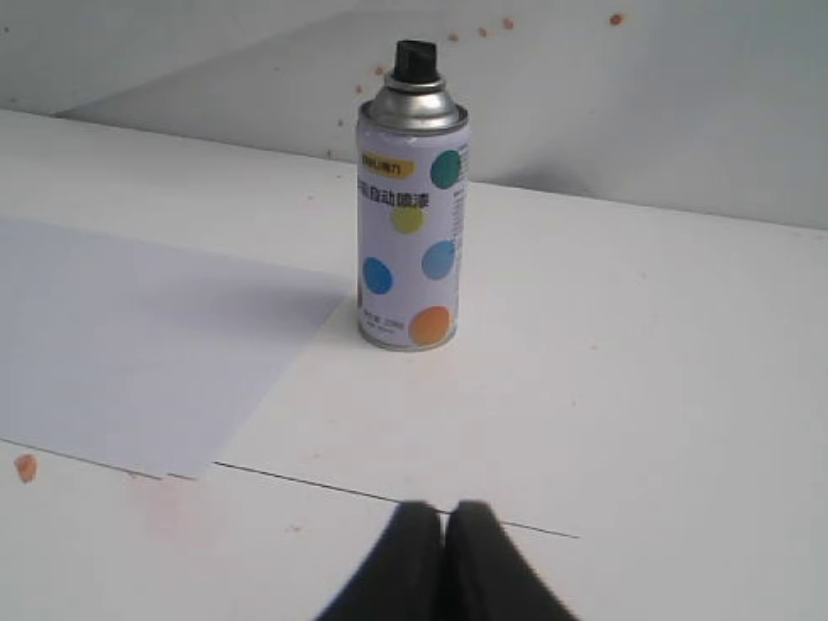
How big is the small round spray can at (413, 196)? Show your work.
Real size ≈ 16.6 cm
Edge pixels: (413, 41), (413, 349)
Size in the image = 349 − 41 = 308 px
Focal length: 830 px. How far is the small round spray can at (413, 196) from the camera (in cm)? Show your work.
Distance from the camera = focal length × real size ÷ size in the image = 830 × 16.6 ÷ 308 = 44.7 cm
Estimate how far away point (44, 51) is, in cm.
77.3
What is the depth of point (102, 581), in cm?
33.8
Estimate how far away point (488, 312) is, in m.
0.536
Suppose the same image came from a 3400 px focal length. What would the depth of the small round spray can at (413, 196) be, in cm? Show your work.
Distance from the camera = focal length × real size ÷ size in the image = 3400 × 16.6 ÷ 308 = 183.2 cm
